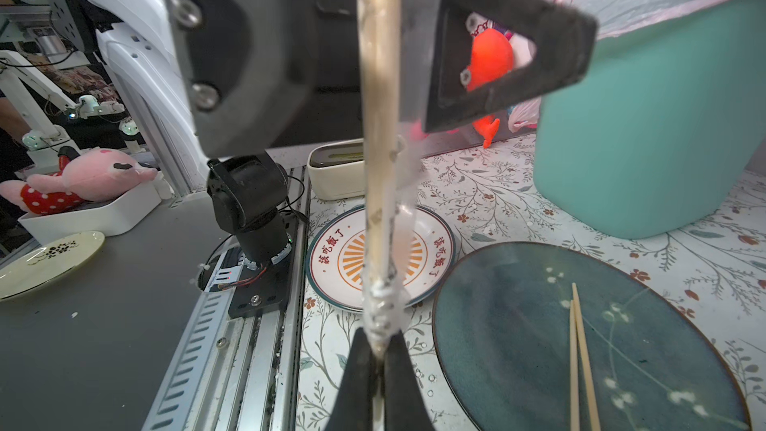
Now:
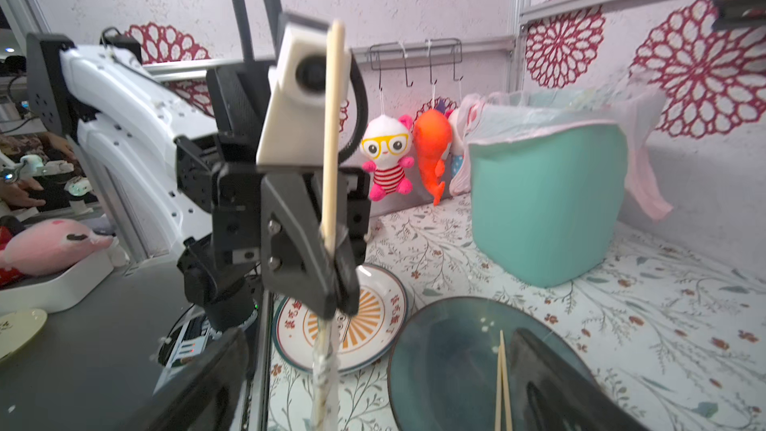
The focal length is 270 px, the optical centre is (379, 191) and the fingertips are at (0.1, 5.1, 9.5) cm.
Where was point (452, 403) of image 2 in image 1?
[511, 357]
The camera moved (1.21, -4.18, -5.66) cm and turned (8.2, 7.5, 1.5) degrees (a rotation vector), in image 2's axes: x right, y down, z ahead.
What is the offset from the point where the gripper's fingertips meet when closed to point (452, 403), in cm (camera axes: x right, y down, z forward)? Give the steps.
In image 1: (511, 357)
Lens distortion: small
Without the rotation = (511, 357) rotated by (-8.2, -7.5, -1.5) degrees = (485, 400)
Disparity in x = 485 − 452 = 33 px
Pixels from centre = 485 − 379 = 106 px
Depth = (focal length × move right − pixels from centre × move ahead) ÷ disparity = (270 × 1.21 − 106 × (-5.66)) ÷ 33 = (326.7 − (-599.96)) ÷ 33 = 926.66 ÷ 33 = 28.1 cm
Right of the camera ≈ 7.6 cm
Down from the camera ≈ 20.6 cm
Offset = (right, down, depth) − fingertips = (7.6, 20.6, 28.1) − (0.1, 5.1, 9.5) = (7.5, 15.5, 18.6) cm
Between the fingers? no
